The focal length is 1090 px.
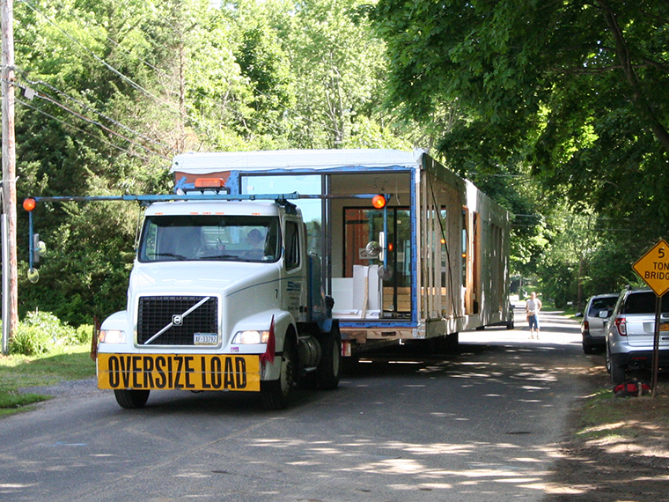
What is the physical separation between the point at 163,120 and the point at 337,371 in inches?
1193

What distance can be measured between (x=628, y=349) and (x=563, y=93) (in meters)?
6.43

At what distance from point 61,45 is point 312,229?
36.6m

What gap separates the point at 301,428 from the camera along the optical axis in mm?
13549

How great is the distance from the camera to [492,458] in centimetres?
1156

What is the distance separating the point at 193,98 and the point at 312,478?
42.1m

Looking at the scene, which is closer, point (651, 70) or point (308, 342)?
point (308, 342)

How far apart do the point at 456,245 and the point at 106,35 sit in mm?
31402

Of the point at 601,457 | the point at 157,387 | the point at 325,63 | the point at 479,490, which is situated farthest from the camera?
the point at 325,63

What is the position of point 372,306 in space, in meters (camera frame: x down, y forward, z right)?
(0.97, 18.79, 0.67)

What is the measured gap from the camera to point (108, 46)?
47.8 metres

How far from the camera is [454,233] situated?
72.1 feet

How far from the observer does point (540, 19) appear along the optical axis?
16.5m

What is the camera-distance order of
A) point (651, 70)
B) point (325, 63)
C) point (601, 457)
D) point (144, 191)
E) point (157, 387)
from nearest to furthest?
1. point (601, 457)
2. point (157, 387)
3. point (651, 70)
4. point (144, 191)
5. point (325, 63)

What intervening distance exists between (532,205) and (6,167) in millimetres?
33672

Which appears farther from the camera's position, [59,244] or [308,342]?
[59,244]

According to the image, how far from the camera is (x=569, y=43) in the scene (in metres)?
19.0

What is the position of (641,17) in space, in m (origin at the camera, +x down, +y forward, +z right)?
(-4.19, 19.34, 5.50)

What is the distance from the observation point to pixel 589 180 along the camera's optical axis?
25.8 metres

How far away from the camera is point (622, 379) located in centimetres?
1941

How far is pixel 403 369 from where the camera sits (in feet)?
77.0

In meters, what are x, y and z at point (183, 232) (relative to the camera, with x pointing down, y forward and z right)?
(-0.25, 15.60, -2.13)

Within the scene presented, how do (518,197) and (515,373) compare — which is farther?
(518,197)
